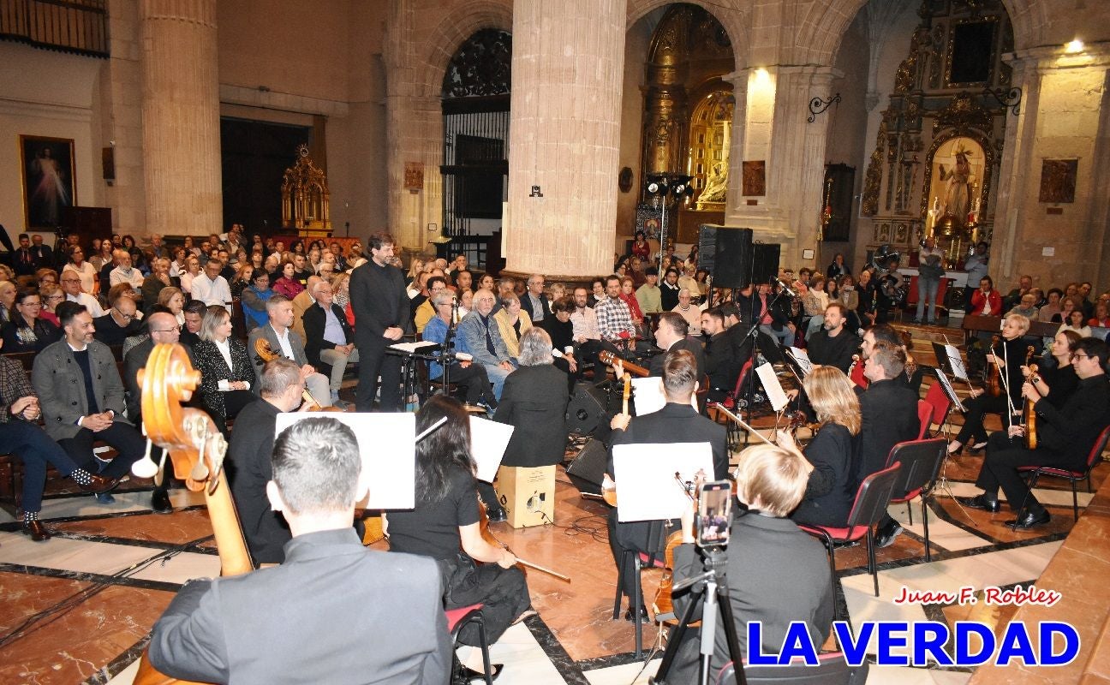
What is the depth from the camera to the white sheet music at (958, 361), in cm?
653.9
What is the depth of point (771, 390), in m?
5.402
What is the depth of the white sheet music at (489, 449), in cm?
378.5
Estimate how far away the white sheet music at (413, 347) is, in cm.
594.1
